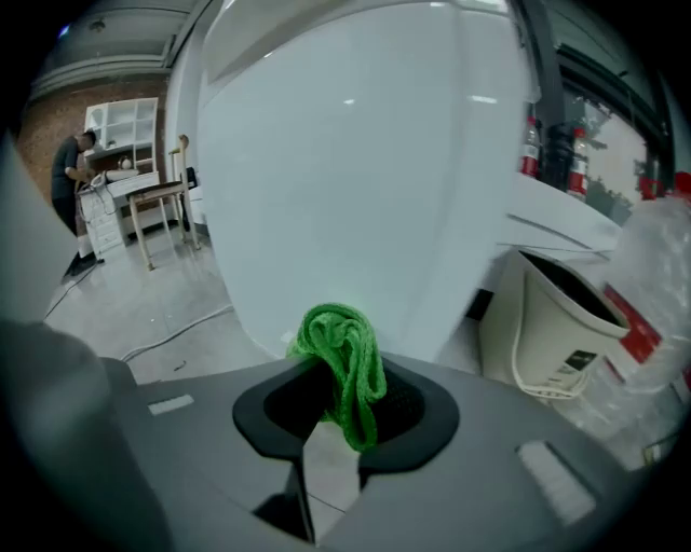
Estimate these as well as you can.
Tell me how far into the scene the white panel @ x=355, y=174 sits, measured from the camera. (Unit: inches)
The white panel @ x=355, y=174 sits about 3.0 inches away.
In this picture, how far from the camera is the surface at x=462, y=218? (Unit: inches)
Estimated at 2.5 inches.
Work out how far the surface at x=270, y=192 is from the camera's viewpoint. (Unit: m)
Depth: 0.106 meters.
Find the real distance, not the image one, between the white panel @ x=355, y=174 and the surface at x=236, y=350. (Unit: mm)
I'd say 392 millimeters.
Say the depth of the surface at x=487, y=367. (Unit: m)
0.255 meters or so.
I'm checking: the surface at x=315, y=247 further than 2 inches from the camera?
Yes
